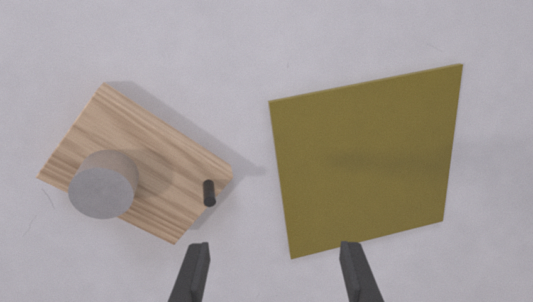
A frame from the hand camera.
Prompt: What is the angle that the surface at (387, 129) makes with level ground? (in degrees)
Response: 0

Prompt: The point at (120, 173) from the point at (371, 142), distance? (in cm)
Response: 13

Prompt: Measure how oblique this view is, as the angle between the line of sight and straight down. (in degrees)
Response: 28

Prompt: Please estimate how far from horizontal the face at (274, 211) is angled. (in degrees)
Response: 0

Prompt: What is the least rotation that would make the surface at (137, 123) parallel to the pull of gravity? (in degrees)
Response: 90

